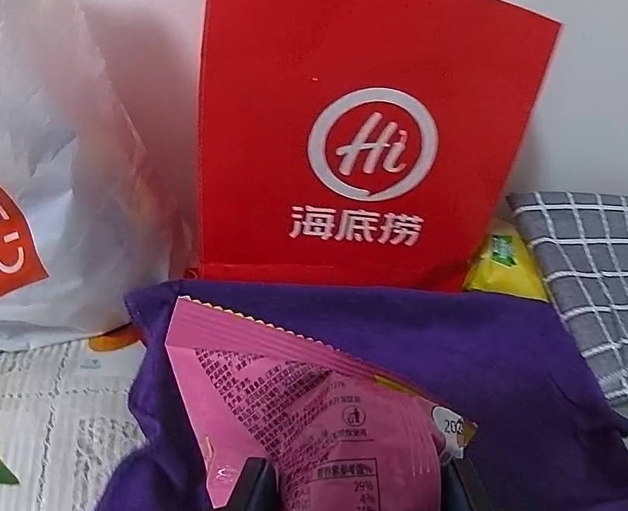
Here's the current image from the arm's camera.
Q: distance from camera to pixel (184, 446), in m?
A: I'd say 0.259 meters.
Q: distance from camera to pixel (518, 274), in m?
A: I'd say 0.413 meters.
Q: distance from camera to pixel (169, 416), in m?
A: I'd say 0.261 meters.
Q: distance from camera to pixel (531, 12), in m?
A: I'd say 0.261 meters.
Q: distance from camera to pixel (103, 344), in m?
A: I'd say 0.339 meters.
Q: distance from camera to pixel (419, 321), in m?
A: I'd say 0.383 meters.
